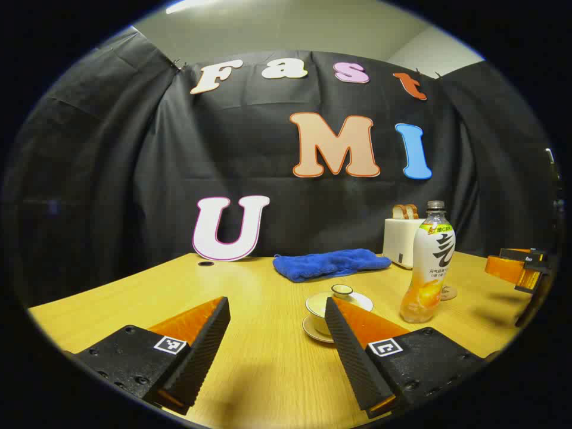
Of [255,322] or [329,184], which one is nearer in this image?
[255,322]

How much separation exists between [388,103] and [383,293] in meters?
0.92

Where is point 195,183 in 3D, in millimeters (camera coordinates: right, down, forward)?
(-356, -139, 681)

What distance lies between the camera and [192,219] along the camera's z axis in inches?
26.60

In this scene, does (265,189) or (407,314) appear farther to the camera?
(265,189)

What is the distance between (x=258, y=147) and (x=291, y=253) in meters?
0.48

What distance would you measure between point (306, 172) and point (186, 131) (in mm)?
554

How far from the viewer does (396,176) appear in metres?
0.68

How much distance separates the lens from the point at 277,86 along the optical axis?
68.9 cm

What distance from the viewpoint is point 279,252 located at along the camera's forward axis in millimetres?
702

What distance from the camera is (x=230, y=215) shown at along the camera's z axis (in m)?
0.70

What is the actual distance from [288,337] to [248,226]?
50.2 cm

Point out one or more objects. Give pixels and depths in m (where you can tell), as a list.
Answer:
- lidded cream teacup (317,316): 0.186 m
- wooden table (257,357): 0.153 m
- capless water bottle (429,265)

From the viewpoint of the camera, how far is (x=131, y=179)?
53.7cm

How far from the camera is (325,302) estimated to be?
0.676 feet

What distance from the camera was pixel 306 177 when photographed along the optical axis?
0.69 m

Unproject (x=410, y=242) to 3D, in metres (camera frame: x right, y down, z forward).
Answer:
(0.349, 0.085, 0.446)
